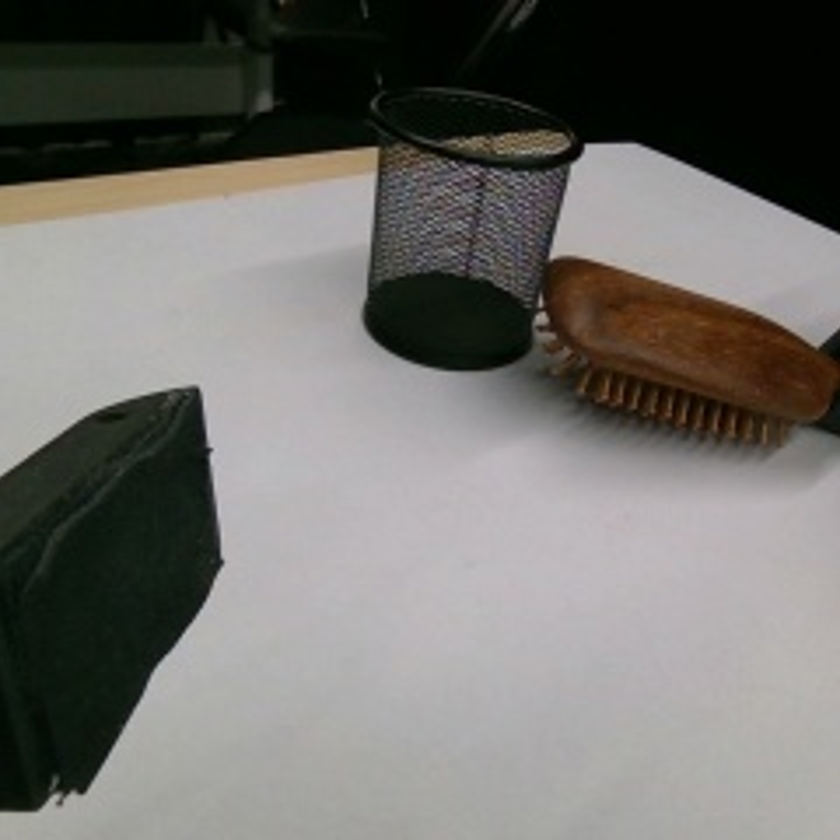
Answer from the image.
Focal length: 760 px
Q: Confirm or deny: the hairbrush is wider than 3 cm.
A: Yes.
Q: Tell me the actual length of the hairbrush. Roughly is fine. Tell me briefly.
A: 13 cm or so.
